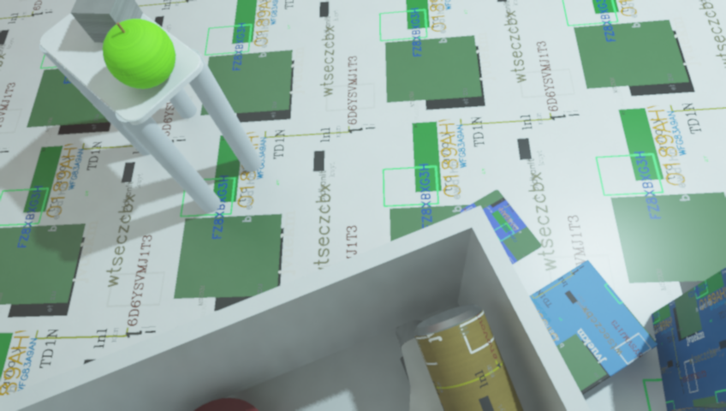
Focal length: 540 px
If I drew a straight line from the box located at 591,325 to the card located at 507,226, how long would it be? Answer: 14.4 centimeters
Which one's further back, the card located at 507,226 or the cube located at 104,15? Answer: the card
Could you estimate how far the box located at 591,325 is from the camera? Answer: 52.5 centimeters
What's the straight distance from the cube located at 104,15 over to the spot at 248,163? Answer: 23.6 centimeters
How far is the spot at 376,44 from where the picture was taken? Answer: 75.3 centimeters
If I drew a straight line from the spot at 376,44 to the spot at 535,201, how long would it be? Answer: 31.2 centimeters
